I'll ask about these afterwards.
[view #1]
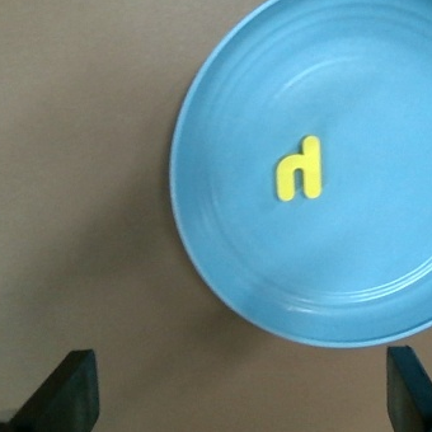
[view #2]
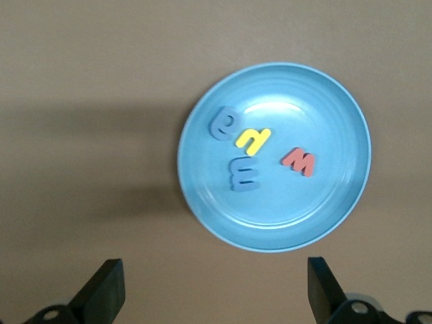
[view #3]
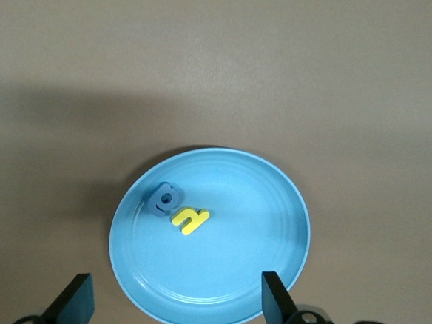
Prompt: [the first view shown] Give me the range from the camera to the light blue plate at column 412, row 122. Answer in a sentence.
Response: It's about 26.6 cm away.

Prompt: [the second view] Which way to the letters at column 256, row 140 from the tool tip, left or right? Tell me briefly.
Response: Right, no doubt.

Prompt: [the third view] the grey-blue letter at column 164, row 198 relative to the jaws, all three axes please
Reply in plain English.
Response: 1.9 cm to the left, 2.1 cm up and 11.7 cm forward, gripper frame.

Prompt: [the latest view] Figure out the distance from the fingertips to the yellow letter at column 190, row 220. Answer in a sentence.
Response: That's about 12.2 cm.

